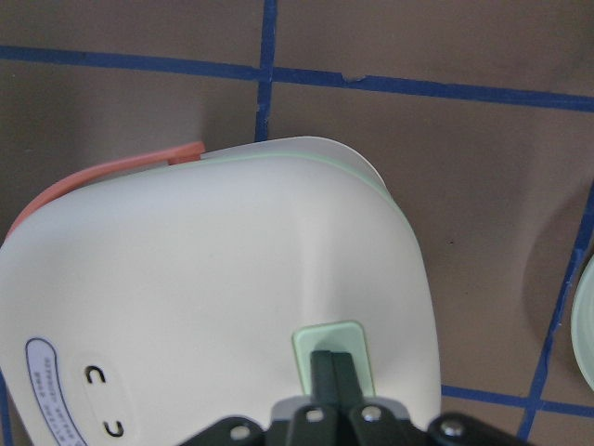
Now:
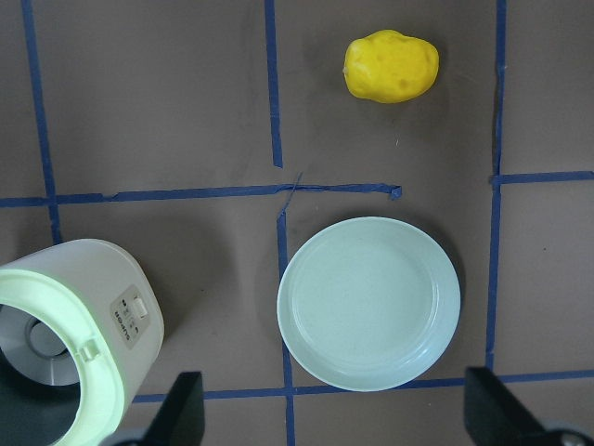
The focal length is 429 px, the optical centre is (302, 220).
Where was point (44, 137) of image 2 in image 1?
out of view
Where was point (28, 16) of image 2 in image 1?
out of view
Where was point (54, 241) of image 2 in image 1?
[257, 136]
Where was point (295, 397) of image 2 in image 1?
[539, 412]
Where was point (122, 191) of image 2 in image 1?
[374, 75]
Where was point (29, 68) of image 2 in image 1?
out of view
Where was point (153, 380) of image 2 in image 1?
hidden
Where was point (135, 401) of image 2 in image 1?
hidden
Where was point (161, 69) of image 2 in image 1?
out of view
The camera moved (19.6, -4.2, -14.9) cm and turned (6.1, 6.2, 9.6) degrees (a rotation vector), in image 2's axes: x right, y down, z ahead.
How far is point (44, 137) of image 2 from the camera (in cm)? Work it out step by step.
Same point in image 1: out of view, so can't triangulate
Depth: about 45.0 cm
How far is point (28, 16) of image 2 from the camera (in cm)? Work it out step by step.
Same point in image 1: out of view, so can't triangulate
Depth: about 42.8 cm
